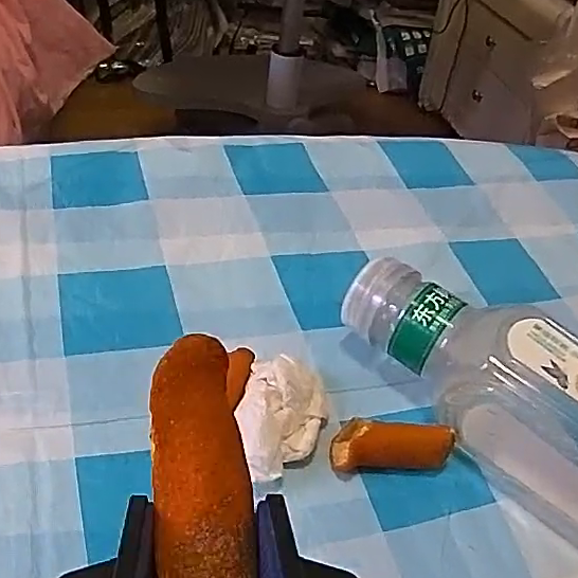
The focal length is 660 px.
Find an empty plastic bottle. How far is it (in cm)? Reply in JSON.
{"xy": [531, 411], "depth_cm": 22.9}
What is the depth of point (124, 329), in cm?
30.4
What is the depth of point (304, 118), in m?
0.980
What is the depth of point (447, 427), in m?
0.254
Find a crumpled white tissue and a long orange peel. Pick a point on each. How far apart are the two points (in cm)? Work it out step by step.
Crumpled white tissue: at (285, 405), depth ≈ 26.3 cm
Long orange peel: at (196, 500), depth ≈ 11.4 cm
Offset in the image plane ≈ 3.6 cm
Depth offset = 26.3 - 11.4 = 14.9 cm
Distance = √(offset in the image plane² + depth offset²) = √(3.6² + 14.9²) = 15.3 cm
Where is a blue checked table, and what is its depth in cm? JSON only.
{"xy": [520, 216], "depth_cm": 39.2}
